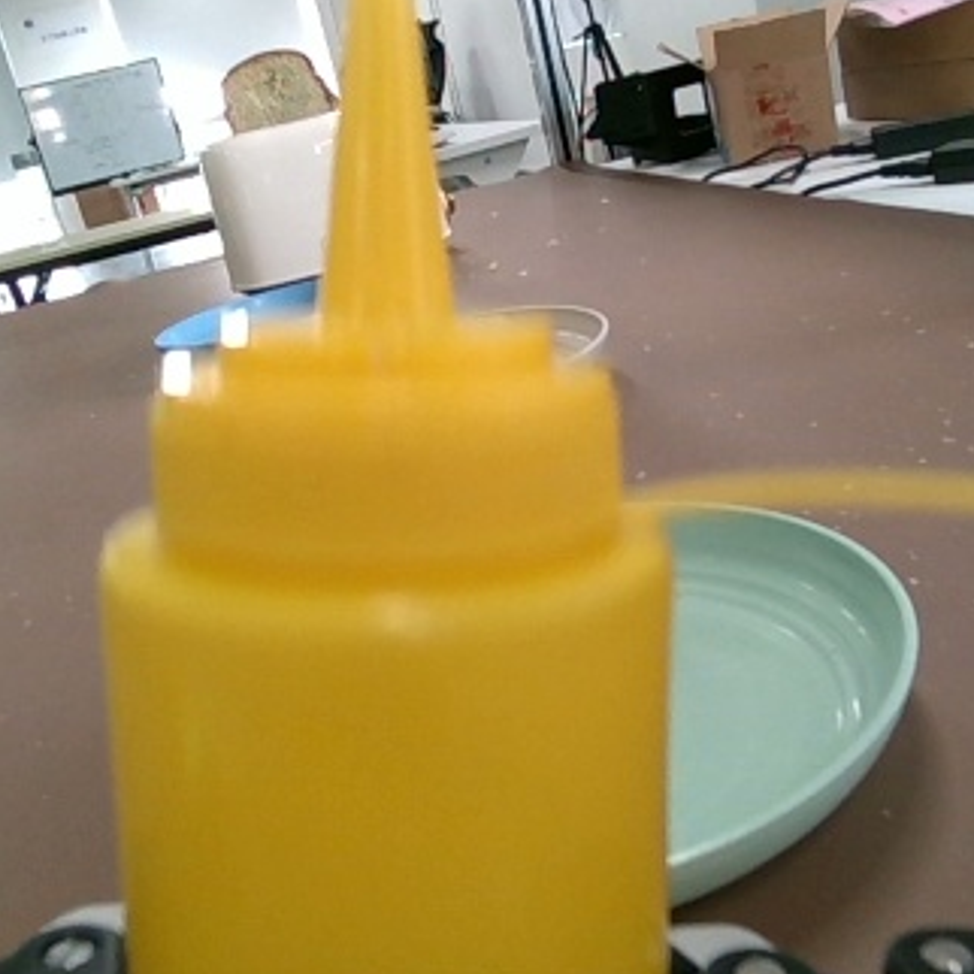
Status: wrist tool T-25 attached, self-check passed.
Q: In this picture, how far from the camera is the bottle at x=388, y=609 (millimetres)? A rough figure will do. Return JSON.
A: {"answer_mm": 85}
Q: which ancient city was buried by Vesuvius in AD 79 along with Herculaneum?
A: Pompeii
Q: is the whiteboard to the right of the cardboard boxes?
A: No, it's to the left
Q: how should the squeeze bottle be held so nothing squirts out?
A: Upright, with a light grip
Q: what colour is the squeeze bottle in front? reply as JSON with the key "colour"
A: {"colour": "yellow"}
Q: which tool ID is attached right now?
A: T-25
